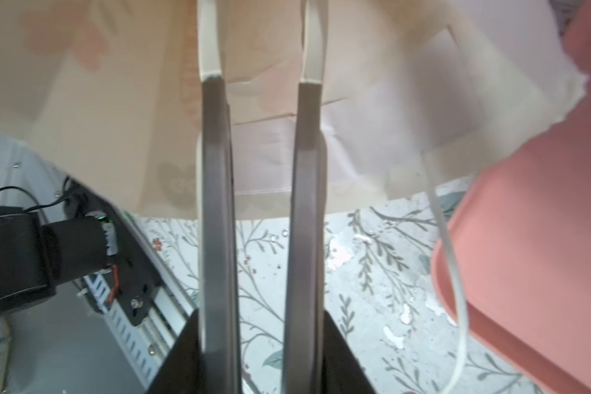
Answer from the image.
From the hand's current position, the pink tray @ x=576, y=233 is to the right.
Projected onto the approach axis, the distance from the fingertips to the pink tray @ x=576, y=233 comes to 2.1 inches.
